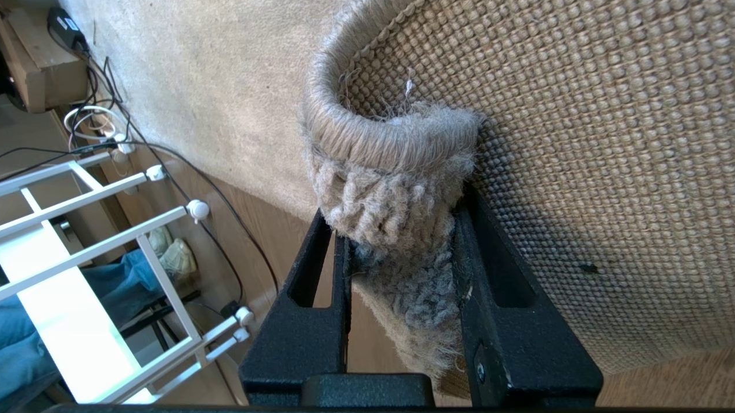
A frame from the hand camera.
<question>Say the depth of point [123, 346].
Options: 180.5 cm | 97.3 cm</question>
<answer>97.3 cm</answer>
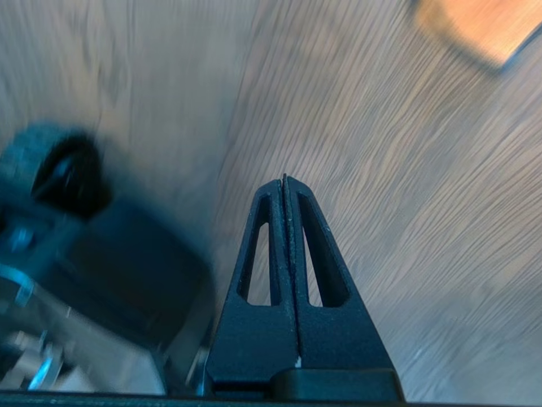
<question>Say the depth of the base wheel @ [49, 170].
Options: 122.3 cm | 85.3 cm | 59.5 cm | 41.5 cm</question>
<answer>41.5 cm</answer>
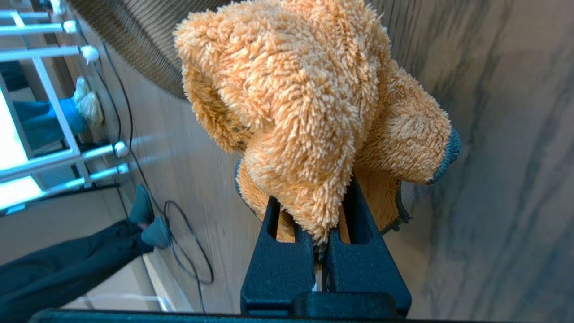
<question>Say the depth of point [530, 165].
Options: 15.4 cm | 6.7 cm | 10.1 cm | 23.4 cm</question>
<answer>15.4 cm</answer>
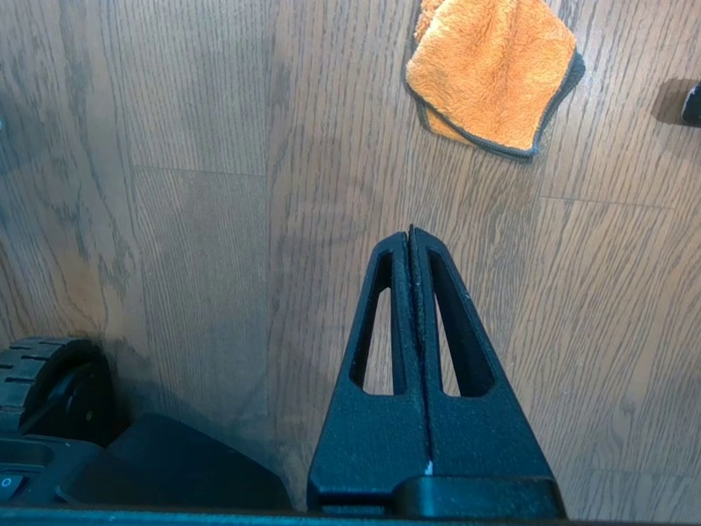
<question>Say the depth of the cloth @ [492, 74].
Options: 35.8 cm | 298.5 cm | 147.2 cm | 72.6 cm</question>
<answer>35.8 cm</answer>
